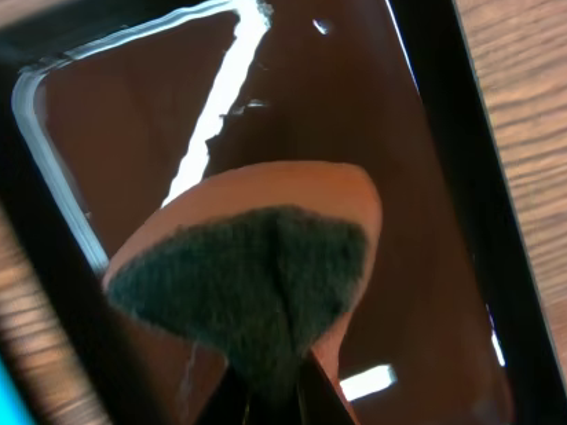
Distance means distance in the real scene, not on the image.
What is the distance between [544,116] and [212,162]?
0.511ft

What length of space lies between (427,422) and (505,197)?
0.396 ft

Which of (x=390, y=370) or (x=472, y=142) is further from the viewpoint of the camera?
(x=390, y=370)

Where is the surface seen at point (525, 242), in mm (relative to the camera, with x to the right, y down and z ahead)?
(117, 15, 220)

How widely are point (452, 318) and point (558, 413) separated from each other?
3.16 inches

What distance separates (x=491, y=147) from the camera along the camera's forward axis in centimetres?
20.6

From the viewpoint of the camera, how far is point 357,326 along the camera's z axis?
0.721 ft

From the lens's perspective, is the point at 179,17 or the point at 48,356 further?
the point at 48,356

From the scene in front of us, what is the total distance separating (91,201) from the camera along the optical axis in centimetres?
20.1

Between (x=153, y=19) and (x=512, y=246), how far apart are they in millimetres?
195

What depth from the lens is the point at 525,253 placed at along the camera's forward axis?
8.59 inches

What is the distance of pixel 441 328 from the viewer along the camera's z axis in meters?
0.222

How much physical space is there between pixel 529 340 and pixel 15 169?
258mm

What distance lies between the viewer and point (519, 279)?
8.60 inches

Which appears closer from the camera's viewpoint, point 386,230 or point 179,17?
point 179,17

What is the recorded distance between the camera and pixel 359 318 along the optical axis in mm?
219

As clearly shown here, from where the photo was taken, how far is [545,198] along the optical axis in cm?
21.7

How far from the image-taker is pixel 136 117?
19.6 cm

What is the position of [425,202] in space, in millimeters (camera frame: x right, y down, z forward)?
(67, -5, 211)

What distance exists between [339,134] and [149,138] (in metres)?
0.085

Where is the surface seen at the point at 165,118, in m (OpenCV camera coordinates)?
(-0.052, -0.042, 0.197)
